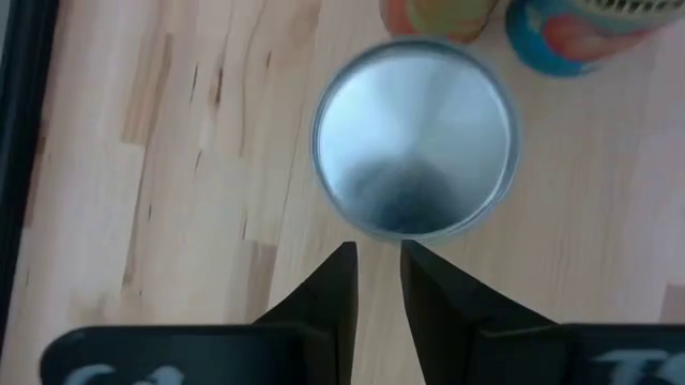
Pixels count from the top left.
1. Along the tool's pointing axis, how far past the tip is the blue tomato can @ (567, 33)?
0.077 m
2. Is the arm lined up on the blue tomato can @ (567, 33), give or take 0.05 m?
no
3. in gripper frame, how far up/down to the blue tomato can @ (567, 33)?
up 0.072 m
